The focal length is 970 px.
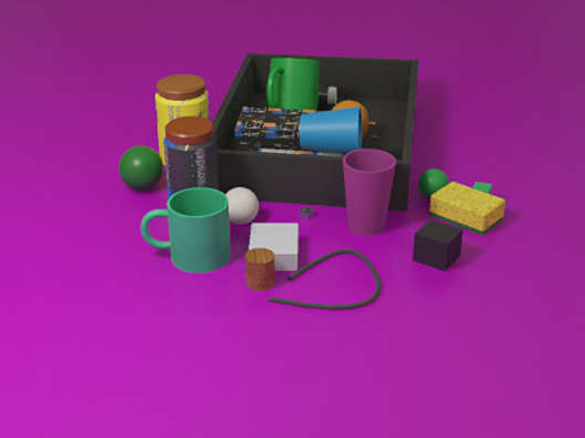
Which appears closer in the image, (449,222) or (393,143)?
(449,222)

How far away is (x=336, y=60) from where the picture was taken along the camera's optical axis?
170.0 cm

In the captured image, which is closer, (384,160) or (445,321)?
(445,321)

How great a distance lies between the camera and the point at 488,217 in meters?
1.325

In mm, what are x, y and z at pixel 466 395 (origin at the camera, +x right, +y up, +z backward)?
(184, -187, -1048)

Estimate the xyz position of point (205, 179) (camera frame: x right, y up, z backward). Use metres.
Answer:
(-0.116, 0.054, -1.302)

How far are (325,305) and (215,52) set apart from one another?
0.901m

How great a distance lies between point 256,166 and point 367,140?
267 millimetres

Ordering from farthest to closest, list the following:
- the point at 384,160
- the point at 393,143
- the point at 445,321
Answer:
the point at 393,143 → the point at 384,160 → the point at 445,321

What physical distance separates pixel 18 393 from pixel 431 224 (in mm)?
561

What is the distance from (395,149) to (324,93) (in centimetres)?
18.7

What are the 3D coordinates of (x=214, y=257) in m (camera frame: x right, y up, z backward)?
(-0.100, -0.050, -1.245)

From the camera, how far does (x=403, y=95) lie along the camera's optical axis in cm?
171.6

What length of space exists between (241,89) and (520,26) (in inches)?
28.71

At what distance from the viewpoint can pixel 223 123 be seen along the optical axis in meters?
1.503

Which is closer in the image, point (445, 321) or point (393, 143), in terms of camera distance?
point (445, 321)

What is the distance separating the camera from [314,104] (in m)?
1.559

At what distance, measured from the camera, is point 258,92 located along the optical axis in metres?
1.751

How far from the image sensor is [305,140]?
1.401 m

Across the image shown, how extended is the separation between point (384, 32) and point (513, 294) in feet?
3.137

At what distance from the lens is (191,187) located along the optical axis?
1.301m

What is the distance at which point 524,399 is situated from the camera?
3.420ft

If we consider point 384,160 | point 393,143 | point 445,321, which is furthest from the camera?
point 393,143
